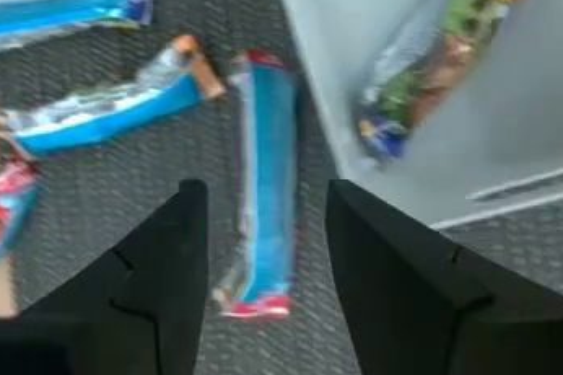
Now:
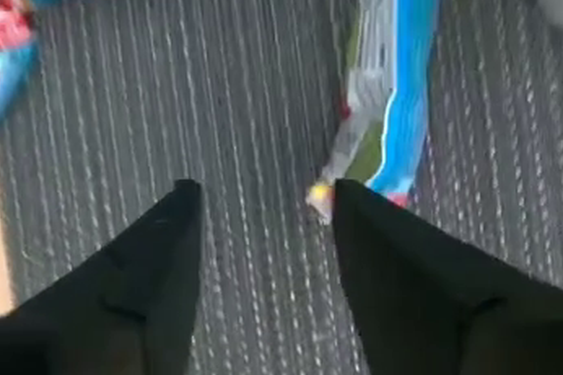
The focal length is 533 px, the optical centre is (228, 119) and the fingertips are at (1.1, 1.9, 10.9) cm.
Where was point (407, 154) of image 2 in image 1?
[270, 273]
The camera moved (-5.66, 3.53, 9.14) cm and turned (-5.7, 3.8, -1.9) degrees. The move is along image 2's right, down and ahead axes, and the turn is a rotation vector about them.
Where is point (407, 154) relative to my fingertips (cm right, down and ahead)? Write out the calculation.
In image 1: (270, 273)
Lens distortion: small
Corrected for the turn = (270, 273) rotated by (5.7, -3.8, 1.9) degrees = (230, 217)
Shift in x = 230 - 407 = -177 px
Pixels from centre = 230 - 228 = 2 px
Depth = (focal length * move right - pixels from centre * move ahead) / shift = (533 * (-5.66) - 2 * 9.14) / (-177) = (-3016.78 - 18.28) / (-177) = -3035.06 / (-177) = 17.1 cm
Right of the camera = (x - centre x) * depth / focal length = (407 - 228) * 17.1 / 533 = 5.7 cm
Down from the camera = (y - centre y) * depth / focal length = (154 - 119) * 17.1 / 533 = 1.1 cm
Offset = (right, down, depth) - fingertips = (5.7, 1.1, 17.1) - (1.1, 1.9, 10.9) = (4.6, -0.8, 6.2) cm
Between the fingers? no
